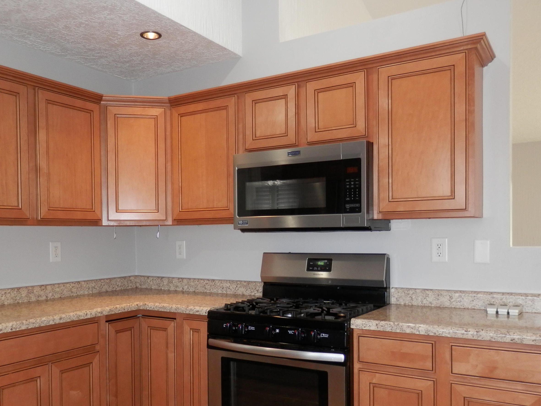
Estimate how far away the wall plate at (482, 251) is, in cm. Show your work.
Edges: (481, 240), (481, 262)
True size ≈ 11.3 cm
Size in the image = 262 - 240 = 22 px
Focal length ≈ 510 px
Distance = focal length · true size / size in the image = 510 · 11.3 / 22 = 262.0 cm
